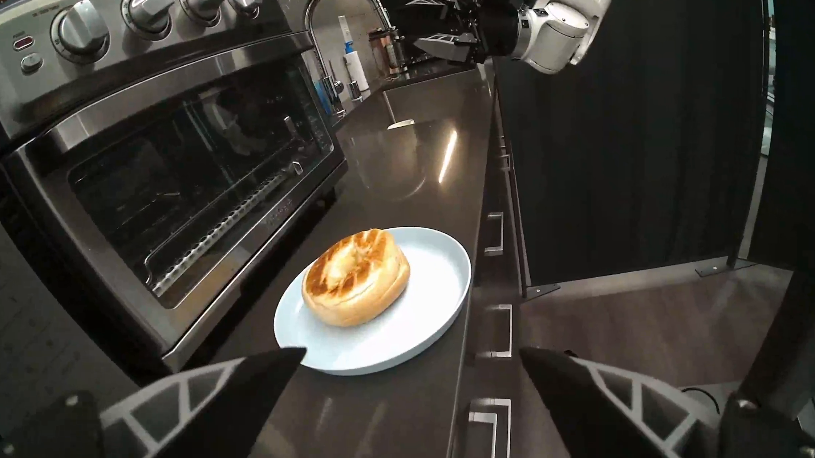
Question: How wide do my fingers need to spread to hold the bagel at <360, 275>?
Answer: 9.5 cm.

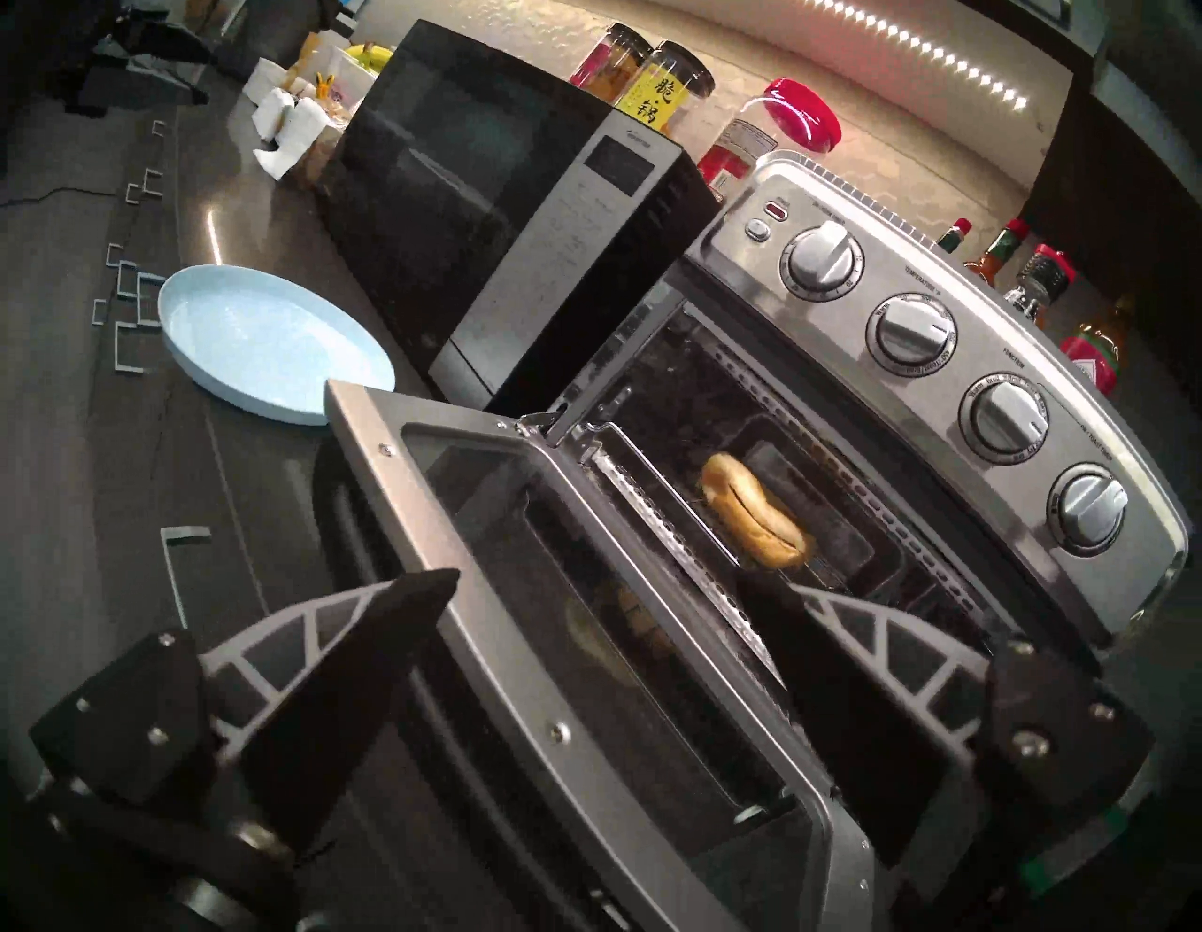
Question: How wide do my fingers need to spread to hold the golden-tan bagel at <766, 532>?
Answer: 3.5 cm.

